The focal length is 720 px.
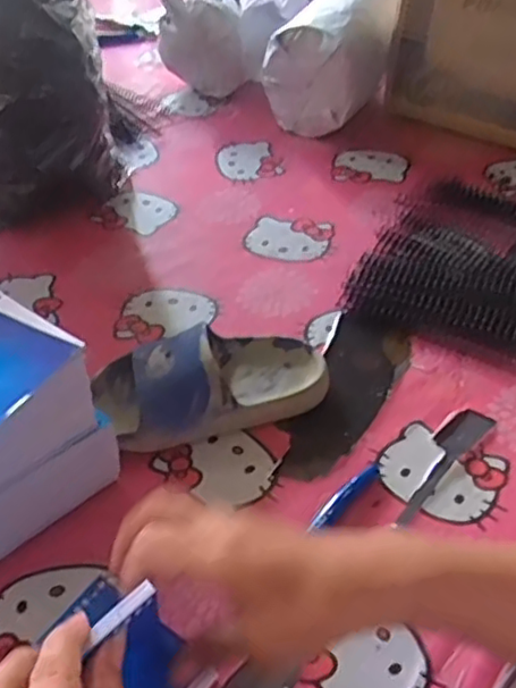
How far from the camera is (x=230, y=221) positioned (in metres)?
0.715

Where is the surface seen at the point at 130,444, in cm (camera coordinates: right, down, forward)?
(-8.7, 6.9, 48.8)

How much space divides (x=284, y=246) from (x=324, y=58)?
0.729 ft

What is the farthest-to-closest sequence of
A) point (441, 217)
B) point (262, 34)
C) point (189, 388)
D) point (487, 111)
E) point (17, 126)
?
point (262, 34)
point (487, 111)
point (441, 217)
point (17, 126)
point (189, 388)

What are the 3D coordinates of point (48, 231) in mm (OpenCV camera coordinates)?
(-207, -111, 703)

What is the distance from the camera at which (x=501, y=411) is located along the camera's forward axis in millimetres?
540

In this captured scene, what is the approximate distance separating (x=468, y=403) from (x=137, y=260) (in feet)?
1.063

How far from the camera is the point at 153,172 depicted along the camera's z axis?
2.590ft

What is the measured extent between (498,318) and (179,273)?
27.2cm

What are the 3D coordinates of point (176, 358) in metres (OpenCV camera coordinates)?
(-0.057, 0.010, 0.502)

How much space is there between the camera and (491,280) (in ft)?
2.078

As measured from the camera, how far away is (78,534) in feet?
1.506

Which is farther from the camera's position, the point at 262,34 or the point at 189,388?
the point at 262,34

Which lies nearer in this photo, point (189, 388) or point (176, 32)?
point (189, 388)

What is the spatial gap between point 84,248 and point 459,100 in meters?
0.448

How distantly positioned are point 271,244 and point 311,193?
9.7cm

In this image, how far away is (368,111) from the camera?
0.895 m

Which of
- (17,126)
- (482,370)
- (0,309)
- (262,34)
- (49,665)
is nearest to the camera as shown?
(49,665)

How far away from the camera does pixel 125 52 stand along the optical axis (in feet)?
3.394

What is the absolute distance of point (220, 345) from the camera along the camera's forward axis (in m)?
0.558

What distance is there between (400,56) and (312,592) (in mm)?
686

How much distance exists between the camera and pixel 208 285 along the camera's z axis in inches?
25.12
